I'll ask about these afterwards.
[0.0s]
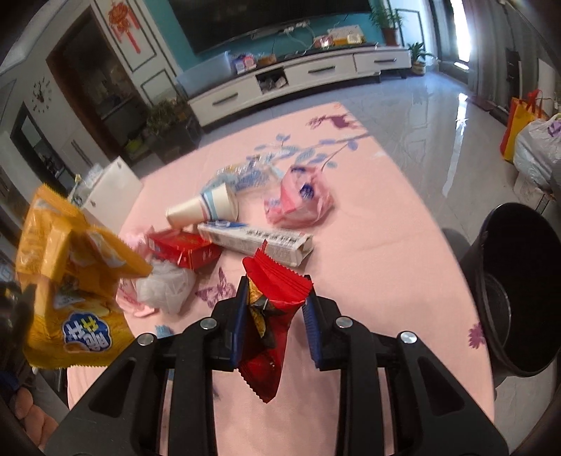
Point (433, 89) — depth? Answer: 121 centimeters
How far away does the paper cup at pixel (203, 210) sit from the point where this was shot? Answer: 27 centimeters
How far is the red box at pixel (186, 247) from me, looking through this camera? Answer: 24 centimeters
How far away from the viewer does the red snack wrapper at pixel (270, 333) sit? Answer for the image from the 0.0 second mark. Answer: 10 centimeters
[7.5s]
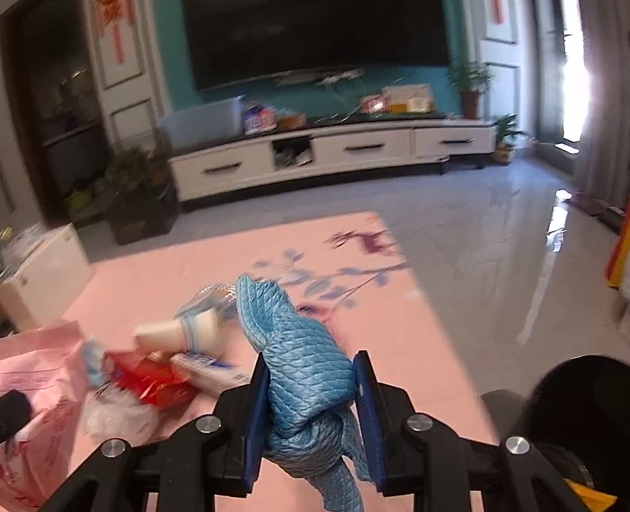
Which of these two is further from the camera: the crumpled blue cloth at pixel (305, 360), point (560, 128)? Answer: point (560, 128)
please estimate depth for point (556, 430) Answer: 29 centimeters
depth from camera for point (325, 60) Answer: 180 centimeters
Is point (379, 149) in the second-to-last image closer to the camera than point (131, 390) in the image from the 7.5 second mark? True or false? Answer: false
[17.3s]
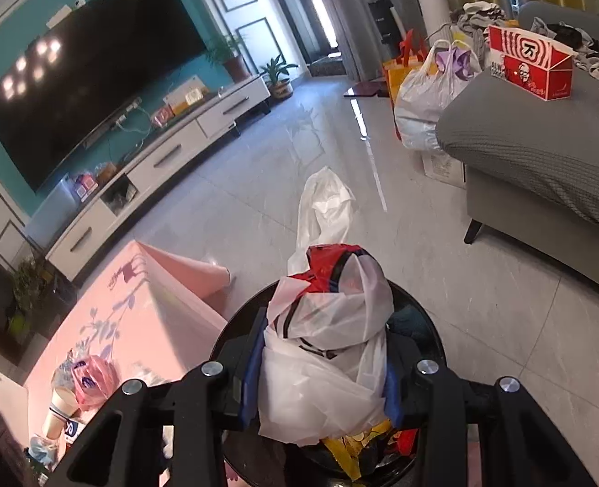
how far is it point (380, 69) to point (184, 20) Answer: 156 centimeters
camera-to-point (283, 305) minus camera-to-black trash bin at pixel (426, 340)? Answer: -11 centimeters
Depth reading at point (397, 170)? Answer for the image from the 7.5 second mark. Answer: 199 centimeters
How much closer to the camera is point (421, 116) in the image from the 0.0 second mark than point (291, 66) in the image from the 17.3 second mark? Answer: 113 centimeters
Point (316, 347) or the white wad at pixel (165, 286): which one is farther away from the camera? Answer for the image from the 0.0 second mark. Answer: the white wad at pixel (165, 286)
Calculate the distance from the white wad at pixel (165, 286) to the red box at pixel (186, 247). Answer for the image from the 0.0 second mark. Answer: 5 centimeters
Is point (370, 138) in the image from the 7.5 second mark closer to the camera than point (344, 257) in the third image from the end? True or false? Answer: false
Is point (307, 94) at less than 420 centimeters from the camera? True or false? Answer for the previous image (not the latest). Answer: true
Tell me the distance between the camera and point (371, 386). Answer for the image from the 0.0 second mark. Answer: 4 centimeters
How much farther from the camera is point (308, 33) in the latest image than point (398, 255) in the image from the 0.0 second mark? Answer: 197 centimeters
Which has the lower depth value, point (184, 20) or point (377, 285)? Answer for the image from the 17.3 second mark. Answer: point (377, 285)
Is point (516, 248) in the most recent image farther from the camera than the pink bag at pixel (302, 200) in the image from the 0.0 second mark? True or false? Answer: true
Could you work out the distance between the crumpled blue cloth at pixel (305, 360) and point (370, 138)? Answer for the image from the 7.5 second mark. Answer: 192 centimeters
